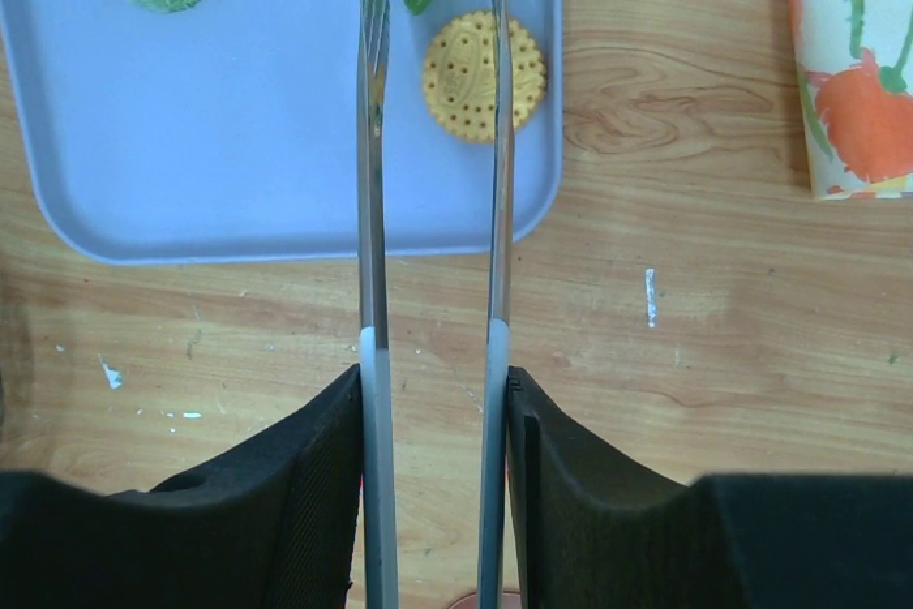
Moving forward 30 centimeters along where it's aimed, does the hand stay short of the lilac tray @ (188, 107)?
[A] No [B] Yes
[A] No
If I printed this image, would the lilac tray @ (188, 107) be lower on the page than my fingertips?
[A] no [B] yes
[A] no
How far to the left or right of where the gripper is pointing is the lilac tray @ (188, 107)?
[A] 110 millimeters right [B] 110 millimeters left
[B] 110 millimeters left
